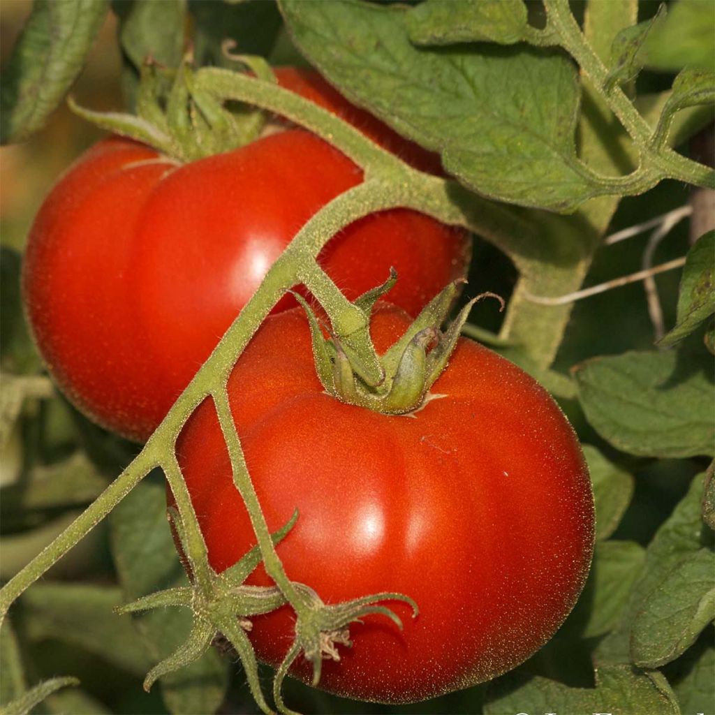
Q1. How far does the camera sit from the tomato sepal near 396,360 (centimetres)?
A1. From the viewpoint of this photo, the tomato sepal near 396,360 is 28.4 centimetres away.

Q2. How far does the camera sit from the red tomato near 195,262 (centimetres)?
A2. In this image, the depth of the red tomato near 195,262 is roughly 31.8 centimetres.

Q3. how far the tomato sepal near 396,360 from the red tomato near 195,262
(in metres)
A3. Between the tomato sepal near 396,360 and the red tomato near 195,262, the distance is 0.054 metres.

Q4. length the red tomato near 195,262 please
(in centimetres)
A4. The object referred to as the red tomato near 195,262 is roughly 8.6 centimetres long.

